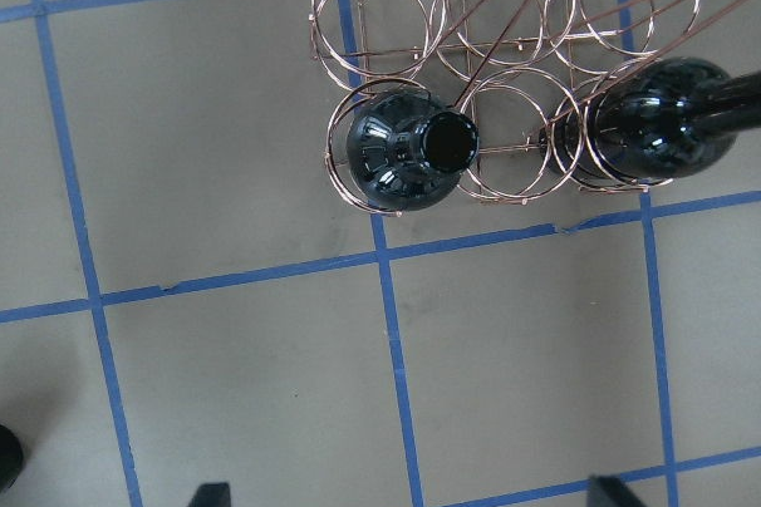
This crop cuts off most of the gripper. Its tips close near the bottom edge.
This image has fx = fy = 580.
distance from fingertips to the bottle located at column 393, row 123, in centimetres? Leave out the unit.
21.4
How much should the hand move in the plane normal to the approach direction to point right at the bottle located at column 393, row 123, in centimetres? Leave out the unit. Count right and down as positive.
(0.5, -12.8)
